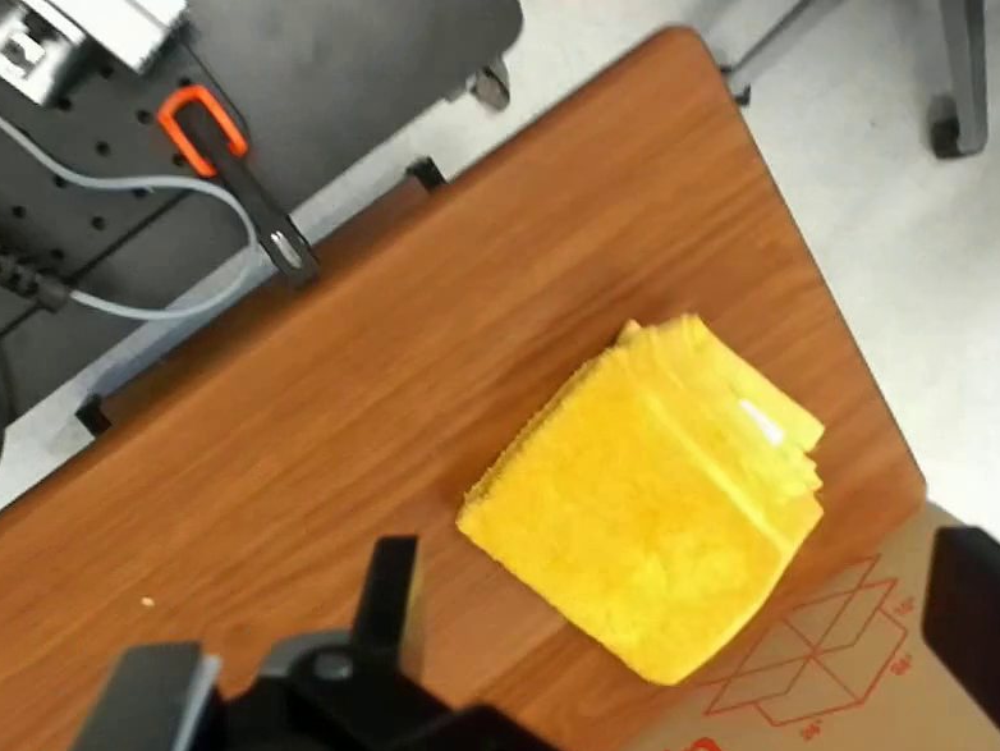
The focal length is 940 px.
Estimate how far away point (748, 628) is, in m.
0.630
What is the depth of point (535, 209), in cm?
48.4
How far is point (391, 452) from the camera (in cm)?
51.0
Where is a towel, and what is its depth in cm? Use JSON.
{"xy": [645, 499], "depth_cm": 55.0}
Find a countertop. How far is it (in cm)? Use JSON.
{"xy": [313, 421], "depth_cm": 49.4}
